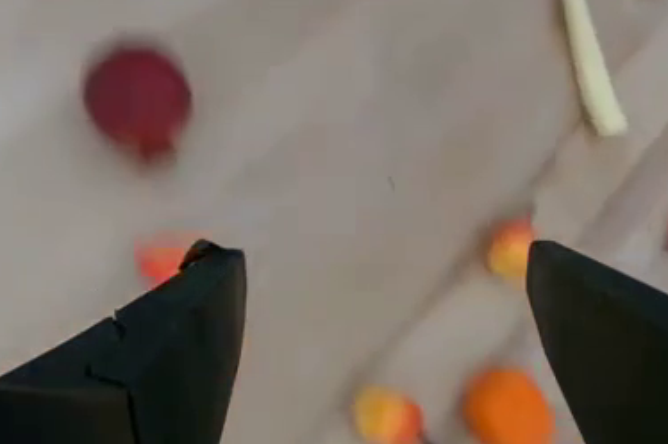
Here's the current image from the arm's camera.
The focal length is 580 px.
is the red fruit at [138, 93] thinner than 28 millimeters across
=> nope
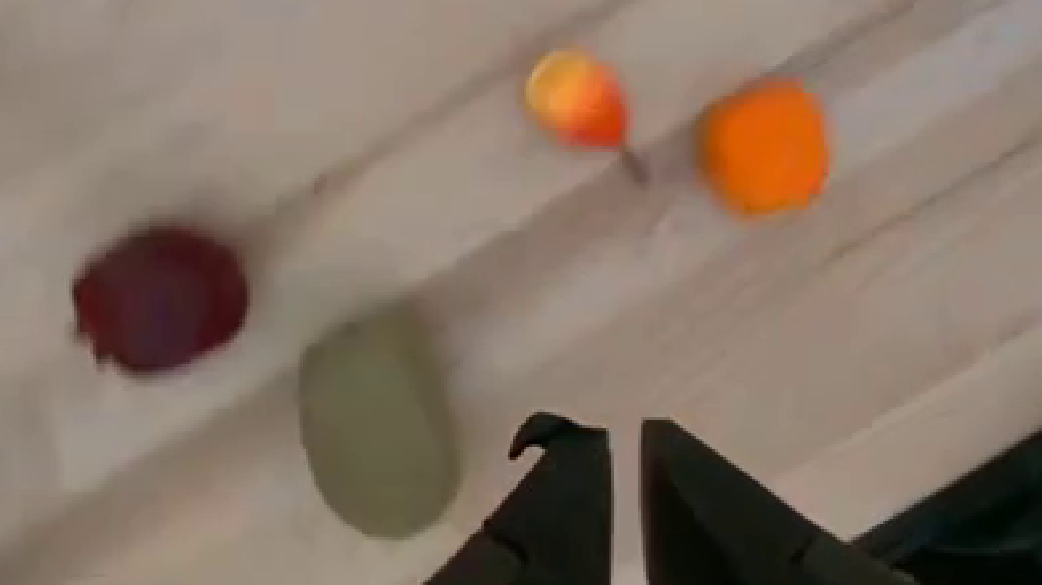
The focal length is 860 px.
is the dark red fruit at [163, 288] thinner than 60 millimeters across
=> yep
